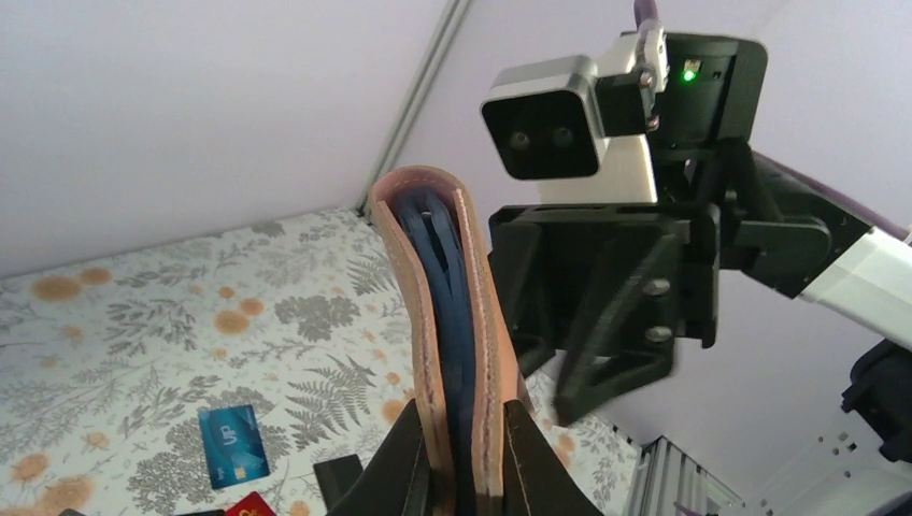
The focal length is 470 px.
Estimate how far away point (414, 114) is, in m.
0.89
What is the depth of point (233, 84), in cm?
56.3
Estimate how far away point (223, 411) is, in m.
0.49
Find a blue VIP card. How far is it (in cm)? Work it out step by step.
Pixel: (232, 441)
Edge pixels: (225, 408), (241, 482)
Apparent span = √((241 - 225)² + (482 - 408)²) = 76 px
Actual span ≈ 8.0 cm
Distance from the camera = focal length × actual span / apparent span = 470 × 8.0 / 76 = 49.5 cm
